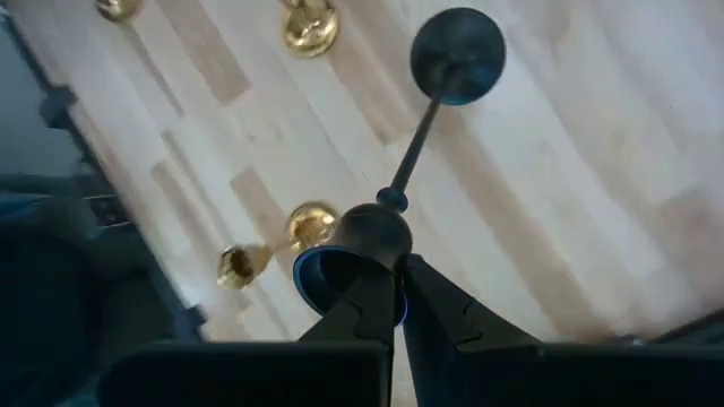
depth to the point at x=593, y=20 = 0.333 m.
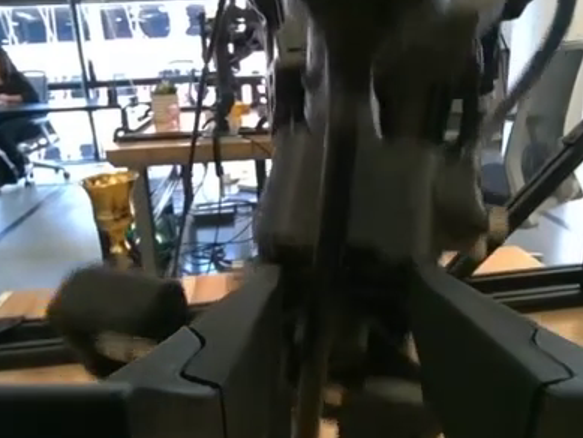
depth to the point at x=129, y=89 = 3.952 m.
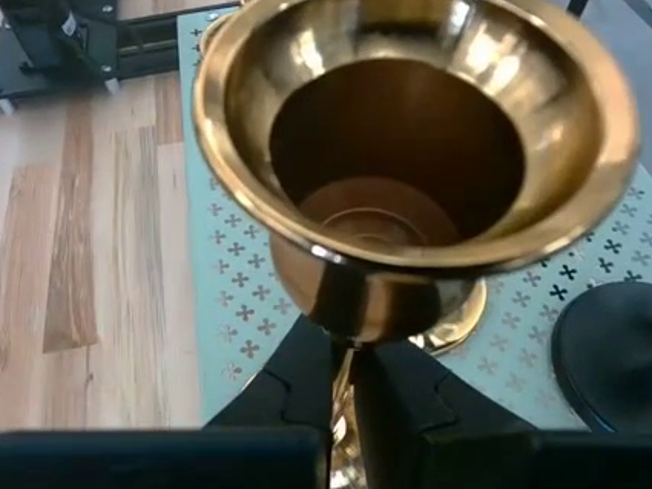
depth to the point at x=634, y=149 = 0.064 m.
